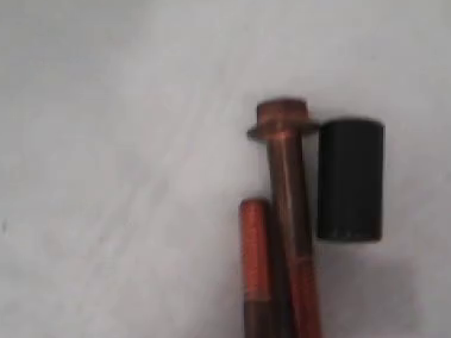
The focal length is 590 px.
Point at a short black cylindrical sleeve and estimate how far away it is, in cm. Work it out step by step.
Position in the image: (351, 180)
Edges: (348, 243), (352, 118)
Size in the image = sqrt((352 - 348)**2 + (243 - 118)**2) = 125 px
Physical size ~ 3.3 cm
Distance = focal length * physical size / size in the image = 590 * 3.3 / 125 = 15.6 cm
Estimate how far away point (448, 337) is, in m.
0.173
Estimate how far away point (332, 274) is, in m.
0.172
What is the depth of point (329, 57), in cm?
17.4
